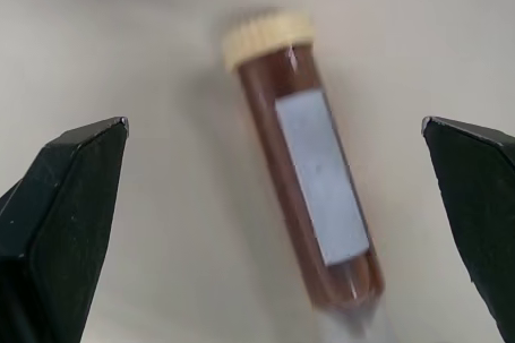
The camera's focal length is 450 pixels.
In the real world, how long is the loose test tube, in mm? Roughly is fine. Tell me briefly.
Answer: Physically, the loose test tube is about 106 mm in length.
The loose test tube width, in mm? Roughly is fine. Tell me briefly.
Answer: The span of the loose test tube from edge to edge is 26 mm.
